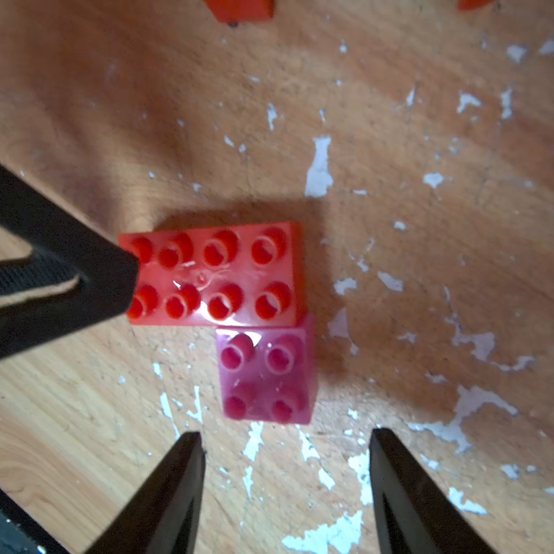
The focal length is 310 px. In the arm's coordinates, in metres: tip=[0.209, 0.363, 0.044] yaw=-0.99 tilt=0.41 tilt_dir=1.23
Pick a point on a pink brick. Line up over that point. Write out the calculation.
Pink brick: pixel (267, 379)
Where the gripper would land: (294, 430)
Error right in the image: about -0.009 m
Error up in the image: about 0.015 m
Image right, in the arm's axes = (cos(yaw), sin(yaw)) = (cos(-0.99), sin(-0.99)) = (0.549, -0.836)
Image up, in the arm's axes = (-sin(yaw), cos(yaw)) = (0.836, 0.549)
Move = error right * image right + error up * image up = -0.009 * (0.549, -0.836) + 0.015 * (0.836, 0.549) = (0.008, 0.016) m
Goal = tip + move = (0.209, 0.363) + (0.008, 0.016) = (0.217, 0.379) m
Length of the move = sqrt(0.008^2 + 0.016^2) = 0.018 m
Lined up before moving (within 0.02 m)? 0.018 < 0.02, so yes
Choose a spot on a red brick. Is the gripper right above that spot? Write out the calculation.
Red brick: pixel (217, 275)
Where the gripper would land: (294, 430)
Error right in the image: about -0.027 m
Error up in the image: about 0.046 m
Image right, in the arm's axes = (cos(yaw), sin(yaw)) = (cos(-0.99), sin(-0.99)) = (0.549, -0.836)
Image up, in the arm's axes = (-sin(yaw), cos(yaw)) = (0.836, 0.549)
Move = error right * image right + error up * image up = -0.027 * (0.549, -0.836) + 0.046 * (0.836, 0.549) = (0.024, 0.048) m
Goal = tip + move = (0.209, 0.363) + (0.024, 0.048) = (0.233, 0.411) m
Length of the move = sqrt(0.024^2 + 0.048^2) = 0.054 m
Lined up (within 0.02 m)? 0.054 >= 0.02, so no
